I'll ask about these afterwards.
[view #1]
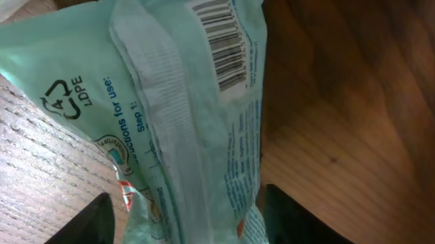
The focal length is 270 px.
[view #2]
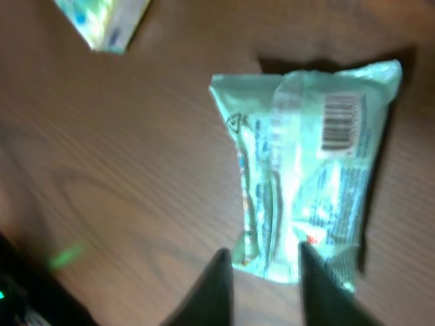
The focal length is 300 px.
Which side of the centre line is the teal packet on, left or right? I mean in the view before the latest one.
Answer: left
